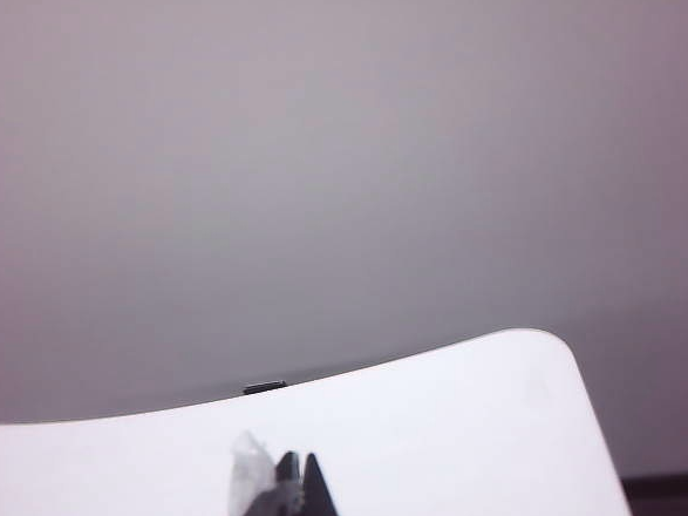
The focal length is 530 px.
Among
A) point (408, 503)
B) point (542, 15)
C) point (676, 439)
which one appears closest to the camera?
point (408, 503)

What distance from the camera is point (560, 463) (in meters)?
0.370

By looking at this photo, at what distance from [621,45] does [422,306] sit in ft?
1.515

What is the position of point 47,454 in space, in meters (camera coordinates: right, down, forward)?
(-0.321, 0.213, 0.584)

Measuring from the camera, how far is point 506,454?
392mm

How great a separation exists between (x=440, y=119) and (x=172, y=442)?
0.512 metres

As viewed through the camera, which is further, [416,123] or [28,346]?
[28,346]

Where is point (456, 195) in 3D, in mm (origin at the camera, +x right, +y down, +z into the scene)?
(164, -91, 773)

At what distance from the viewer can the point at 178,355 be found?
1016 mm

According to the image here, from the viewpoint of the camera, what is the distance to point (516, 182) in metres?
0.751

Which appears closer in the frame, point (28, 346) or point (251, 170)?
point (251, 170)

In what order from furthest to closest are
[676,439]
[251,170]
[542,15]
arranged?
[676,439]
[251,170]
[542,15]

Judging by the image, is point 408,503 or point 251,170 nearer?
point 408,503

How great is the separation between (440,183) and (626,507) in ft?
1.676

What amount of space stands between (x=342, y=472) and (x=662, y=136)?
59.3cm

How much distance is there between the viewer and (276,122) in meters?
0.753

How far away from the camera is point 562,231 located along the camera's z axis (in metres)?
0.780

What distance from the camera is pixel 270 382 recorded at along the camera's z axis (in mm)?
1018

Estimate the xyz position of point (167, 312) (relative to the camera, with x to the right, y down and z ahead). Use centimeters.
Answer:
(-31.8, 9.8, 96.4)

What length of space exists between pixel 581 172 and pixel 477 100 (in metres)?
0.179

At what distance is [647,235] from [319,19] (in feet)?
1.796

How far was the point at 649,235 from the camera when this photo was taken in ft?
2.515

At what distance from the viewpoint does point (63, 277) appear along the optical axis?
3.136 feet
